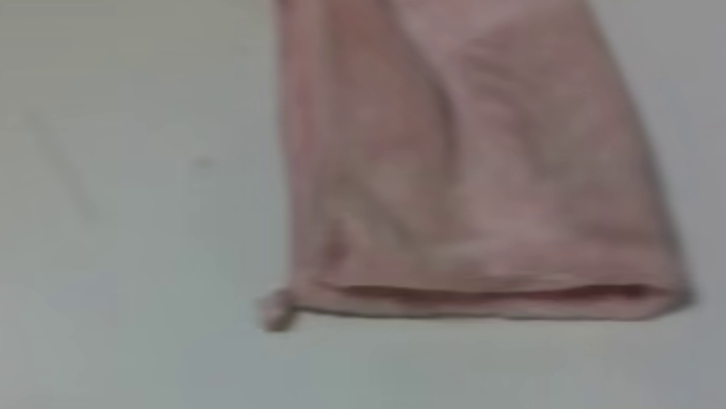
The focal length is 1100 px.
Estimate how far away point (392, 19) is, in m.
0.56
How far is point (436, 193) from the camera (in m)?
0.49
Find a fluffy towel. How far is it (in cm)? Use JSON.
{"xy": [469, 157], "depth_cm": 51.1}
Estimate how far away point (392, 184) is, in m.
0.49
